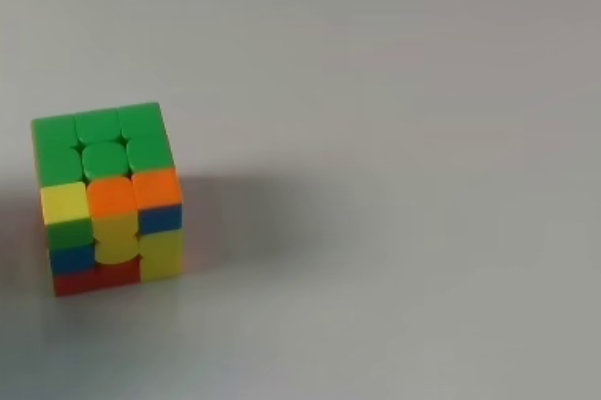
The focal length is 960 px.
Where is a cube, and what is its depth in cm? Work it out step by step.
Position in the image: (111, 193)
Opposite edges: (98, 111), (123, 285)
Size in the image = √((123 − 98)² + (285 − 111)²) = 176 px
Real size ≈ 7.5 cm
Depth = focal length × real size ÷ size in the image = 960 × 7.5 ÷ 176 = 40.9 cm
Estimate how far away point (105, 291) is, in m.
0.415
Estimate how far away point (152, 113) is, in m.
0.407
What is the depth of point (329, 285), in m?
0.427
